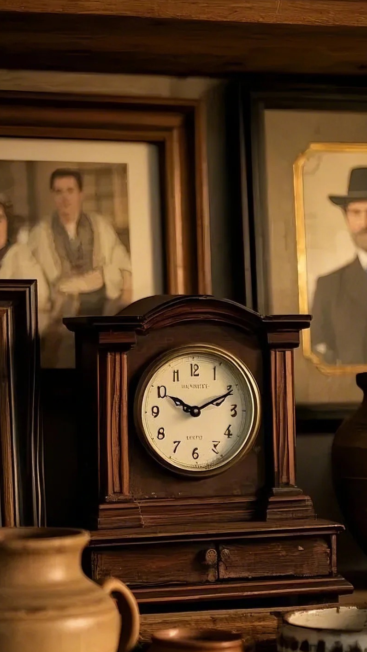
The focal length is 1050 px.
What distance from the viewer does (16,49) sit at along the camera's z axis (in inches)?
51.0

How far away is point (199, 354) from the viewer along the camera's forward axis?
1.20 metres

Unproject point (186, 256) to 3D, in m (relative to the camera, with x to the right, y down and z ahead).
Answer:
(0.00, -0.09, 1.39)

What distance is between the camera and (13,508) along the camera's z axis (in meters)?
1.20

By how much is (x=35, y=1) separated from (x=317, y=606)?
2.38 ft

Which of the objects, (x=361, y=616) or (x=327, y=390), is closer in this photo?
(x=361, y=616)

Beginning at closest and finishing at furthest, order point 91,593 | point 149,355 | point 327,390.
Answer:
point 91,593
point 149,355
point 327,390

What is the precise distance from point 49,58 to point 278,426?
54 centimetres

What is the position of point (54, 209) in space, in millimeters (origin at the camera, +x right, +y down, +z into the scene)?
(-166, -150, 1361)

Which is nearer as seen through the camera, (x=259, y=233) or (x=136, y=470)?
(x=136, y=470)

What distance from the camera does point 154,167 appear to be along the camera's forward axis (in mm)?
1401

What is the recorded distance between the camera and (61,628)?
96 centimetres

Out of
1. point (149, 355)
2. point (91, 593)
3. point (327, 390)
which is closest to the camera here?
point (91, 593)

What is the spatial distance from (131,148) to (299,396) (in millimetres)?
397

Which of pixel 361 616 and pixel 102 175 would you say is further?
pixel 102 175

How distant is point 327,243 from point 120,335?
39 cm

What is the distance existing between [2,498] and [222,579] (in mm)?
270

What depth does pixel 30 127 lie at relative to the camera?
136 cm

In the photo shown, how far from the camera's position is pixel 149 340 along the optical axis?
1.19 meters

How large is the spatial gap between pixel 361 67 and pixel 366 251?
25 cm

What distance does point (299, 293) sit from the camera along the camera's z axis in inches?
55.8

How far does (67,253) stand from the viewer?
1.36m

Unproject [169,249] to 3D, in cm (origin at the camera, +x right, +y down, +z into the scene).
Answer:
(-2, -10, 138)
